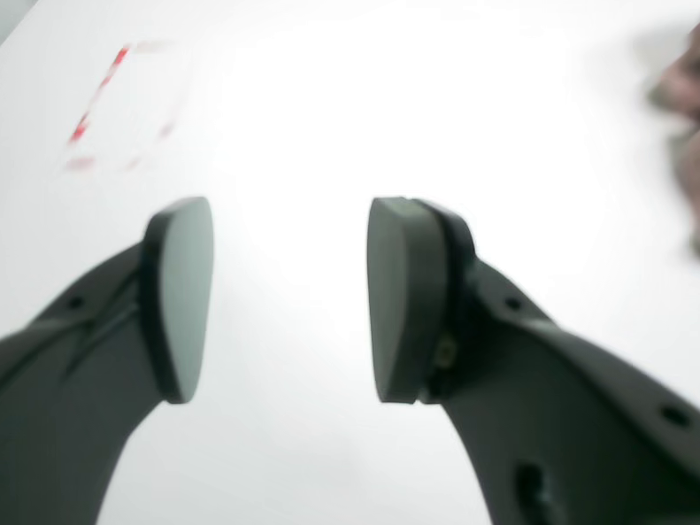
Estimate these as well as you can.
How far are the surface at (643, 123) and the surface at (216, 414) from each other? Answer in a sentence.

It's about 11.5in.

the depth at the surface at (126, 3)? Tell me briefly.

Close to 18.9in.

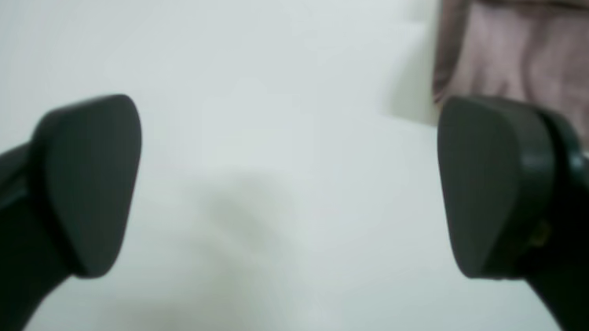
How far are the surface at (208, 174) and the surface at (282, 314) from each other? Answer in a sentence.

It's about 2.9in.

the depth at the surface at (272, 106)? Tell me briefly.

Close to 7.8in.

